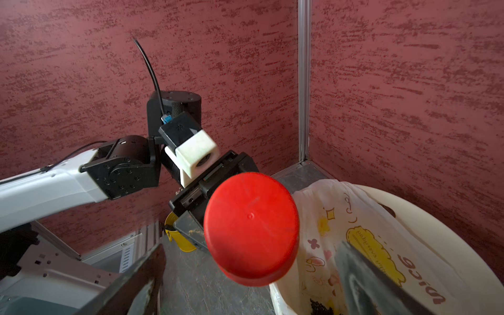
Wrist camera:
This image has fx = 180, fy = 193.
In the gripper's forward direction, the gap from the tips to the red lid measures 20 mm.
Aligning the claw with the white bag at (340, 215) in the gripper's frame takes 172 mm to the right and 160 mm down.
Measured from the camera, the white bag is 336 mm away.
